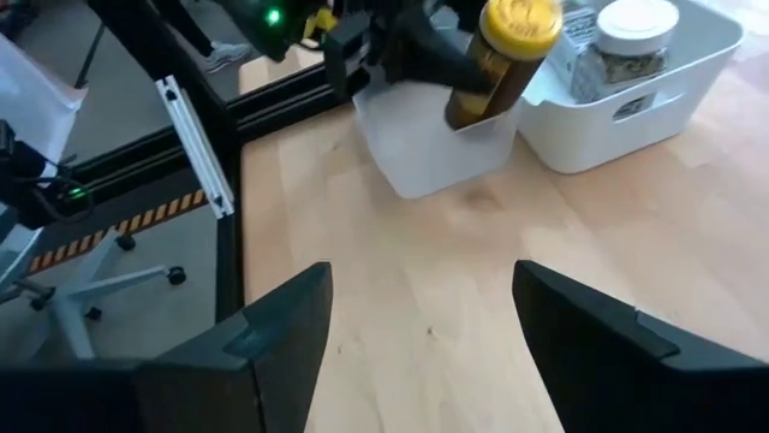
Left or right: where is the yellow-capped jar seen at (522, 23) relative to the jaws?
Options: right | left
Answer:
right
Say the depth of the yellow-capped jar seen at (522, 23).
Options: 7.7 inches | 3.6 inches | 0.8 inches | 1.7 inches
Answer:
7.7 inches
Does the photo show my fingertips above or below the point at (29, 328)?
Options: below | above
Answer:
above
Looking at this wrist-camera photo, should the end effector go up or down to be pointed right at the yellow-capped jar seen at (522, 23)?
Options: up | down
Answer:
up
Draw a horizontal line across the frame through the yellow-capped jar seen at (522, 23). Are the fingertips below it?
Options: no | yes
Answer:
yes
